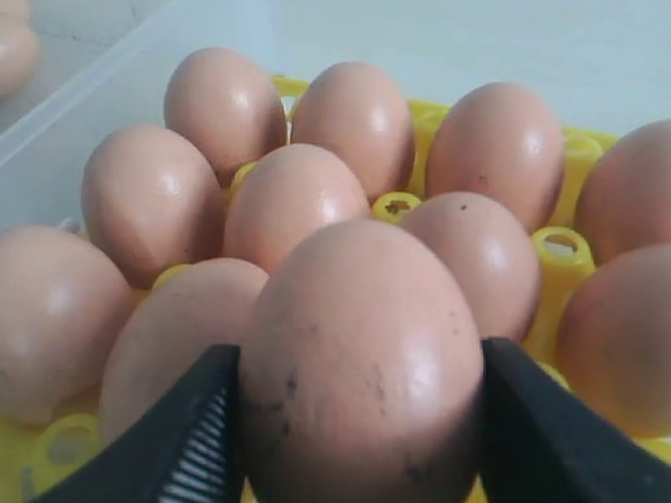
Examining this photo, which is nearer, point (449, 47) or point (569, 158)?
point (569, 158)

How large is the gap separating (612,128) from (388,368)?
9.78 inches

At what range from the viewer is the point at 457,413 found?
9.5 centimetres

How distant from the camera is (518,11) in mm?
372

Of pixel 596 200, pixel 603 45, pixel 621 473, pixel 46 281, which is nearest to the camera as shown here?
pixel 621 473

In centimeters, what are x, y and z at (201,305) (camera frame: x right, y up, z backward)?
(-2.9, -1.2, -14.3)

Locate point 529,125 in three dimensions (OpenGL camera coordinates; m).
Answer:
(0.056, 0.036, -0.184)

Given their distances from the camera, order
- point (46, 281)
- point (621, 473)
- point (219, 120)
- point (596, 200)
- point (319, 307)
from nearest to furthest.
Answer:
point (621, 473) → point (319, 307) → point (46, 281) → point (596, 200) → point (219, 120)

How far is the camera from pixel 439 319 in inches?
3.82

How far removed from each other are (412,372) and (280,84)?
0.190 m

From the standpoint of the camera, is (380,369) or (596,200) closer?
(380,369)

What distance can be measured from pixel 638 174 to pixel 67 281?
15.0 centimetres

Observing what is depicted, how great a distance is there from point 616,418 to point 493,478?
61 mm

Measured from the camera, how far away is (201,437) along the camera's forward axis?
91 millimetres

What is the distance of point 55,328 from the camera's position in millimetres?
154

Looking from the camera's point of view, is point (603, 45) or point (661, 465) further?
point (603, 45)

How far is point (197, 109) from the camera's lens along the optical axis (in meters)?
0.209

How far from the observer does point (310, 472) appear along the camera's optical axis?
92 millimetres

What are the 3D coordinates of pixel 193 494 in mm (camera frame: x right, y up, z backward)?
(-18, -31, -86)

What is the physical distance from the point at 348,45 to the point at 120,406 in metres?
0.266

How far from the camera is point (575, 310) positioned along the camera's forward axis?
0.528 ft

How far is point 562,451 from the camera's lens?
3.16 inches

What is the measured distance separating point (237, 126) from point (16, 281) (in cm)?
8.7
